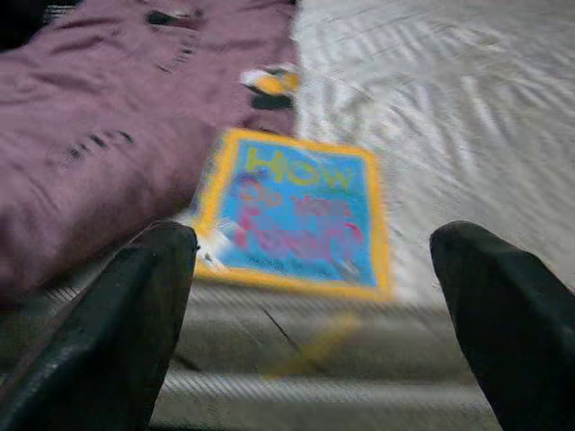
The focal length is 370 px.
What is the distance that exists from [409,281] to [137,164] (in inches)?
9.02

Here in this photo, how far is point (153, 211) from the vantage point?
300 millimetres

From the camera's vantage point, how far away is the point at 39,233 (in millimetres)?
235

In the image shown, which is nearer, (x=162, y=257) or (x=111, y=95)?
(x=162, y=257)

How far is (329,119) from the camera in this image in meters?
0.453

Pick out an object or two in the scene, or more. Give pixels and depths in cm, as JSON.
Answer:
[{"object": "book", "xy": [292, 216], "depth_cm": 30.7}]

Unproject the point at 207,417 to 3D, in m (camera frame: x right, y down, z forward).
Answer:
(-0.068, 0.172, 0.310)

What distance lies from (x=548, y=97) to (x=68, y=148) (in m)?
0.577

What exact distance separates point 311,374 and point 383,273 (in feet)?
0.300

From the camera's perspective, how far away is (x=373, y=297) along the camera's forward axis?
0.259 m

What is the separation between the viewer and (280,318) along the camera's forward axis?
0.252 m

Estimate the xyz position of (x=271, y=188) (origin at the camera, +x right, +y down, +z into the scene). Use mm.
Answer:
(-15, -23, 329)

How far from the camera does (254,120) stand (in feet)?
1.332

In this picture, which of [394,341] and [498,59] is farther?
[498,59]

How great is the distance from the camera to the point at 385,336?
0.253 meters

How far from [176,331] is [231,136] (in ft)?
1.003

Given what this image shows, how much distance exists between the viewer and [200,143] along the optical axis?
0.349 metres

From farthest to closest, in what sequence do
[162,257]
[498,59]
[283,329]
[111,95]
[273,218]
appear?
[498,59] > [111,95] > [273,218] > [283,329] > [162,257]
